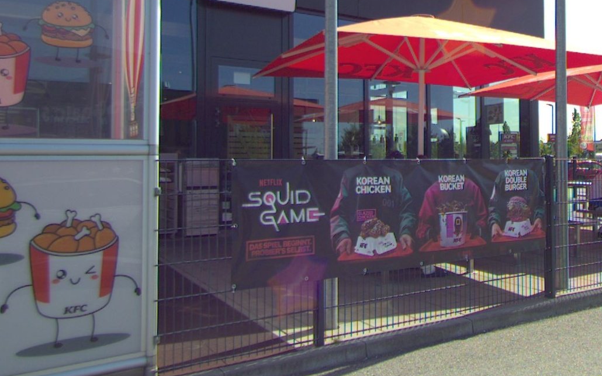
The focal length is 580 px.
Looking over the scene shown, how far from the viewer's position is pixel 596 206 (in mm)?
8365

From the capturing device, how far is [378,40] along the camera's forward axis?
842 centimetres

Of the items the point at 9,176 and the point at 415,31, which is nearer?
the point at 9,176

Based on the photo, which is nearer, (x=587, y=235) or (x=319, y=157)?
(x=319, y=157)

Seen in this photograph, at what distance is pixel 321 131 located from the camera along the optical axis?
14.4 feet

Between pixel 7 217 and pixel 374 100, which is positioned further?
pixel 374 100

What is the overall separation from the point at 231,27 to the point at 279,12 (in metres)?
0.99

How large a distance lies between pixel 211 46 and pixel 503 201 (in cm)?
716

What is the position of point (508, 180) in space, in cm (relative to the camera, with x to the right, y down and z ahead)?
(182, -5, 487)

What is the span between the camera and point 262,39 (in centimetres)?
1107

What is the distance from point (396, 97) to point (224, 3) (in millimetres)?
6793

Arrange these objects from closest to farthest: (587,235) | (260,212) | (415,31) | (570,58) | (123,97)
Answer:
1. (260,212)
2. (123,97)
3. (415,31)
4. (570,58)
5. (587,235)

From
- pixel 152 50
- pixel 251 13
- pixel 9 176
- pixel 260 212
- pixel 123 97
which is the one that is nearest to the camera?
pixel 9 176

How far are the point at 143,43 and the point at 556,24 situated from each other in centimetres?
390

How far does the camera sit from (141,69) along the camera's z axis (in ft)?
11.7

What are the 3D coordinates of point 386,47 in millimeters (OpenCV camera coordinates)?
(1300, -2074, 8627)

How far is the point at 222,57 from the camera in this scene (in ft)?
35.3

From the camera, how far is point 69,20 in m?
4.53

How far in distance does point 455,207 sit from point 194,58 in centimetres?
708

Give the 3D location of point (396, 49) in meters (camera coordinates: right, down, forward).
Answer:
(1.46, -2.06, 8.68)

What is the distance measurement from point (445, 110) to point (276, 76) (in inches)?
248

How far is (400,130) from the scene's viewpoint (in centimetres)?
5503

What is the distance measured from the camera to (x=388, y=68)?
30.9 ft
